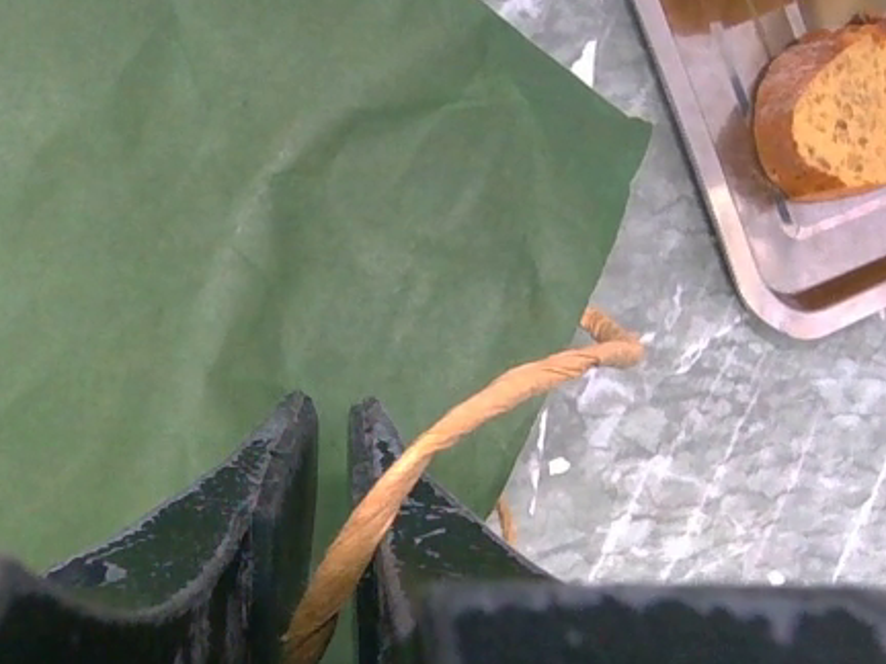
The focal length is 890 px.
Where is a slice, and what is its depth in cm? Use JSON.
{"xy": [866, 119], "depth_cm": 37.6}
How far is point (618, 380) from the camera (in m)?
0.358
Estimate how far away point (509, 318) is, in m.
0.346
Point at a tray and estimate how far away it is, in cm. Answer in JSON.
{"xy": [831, 259], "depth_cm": 39.3}
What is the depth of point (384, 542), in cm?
8.5
